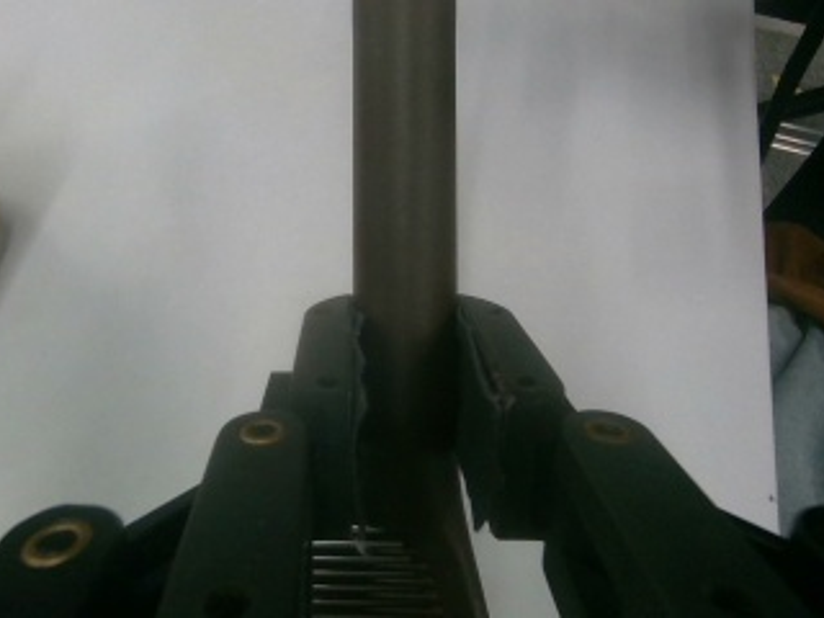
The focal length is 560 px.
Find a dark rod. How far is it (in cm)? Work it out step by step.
Pixel: (405, 29)
Endpoints: (356, 224), (454, 224)
Size in the image = 454 - 356 = 98 px
Physical size ≈ 1.4 cm
Depth = focal length * physical size / size in the image = 560 * 1.4 / 98 = 8.0 cm
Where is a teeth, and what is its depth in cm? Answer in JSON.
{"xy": [372, 580], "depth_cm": 8.0}
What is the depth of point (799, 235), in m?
0.43
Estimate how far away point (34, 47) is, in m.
0.26
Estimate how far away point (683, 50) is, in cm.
30.2
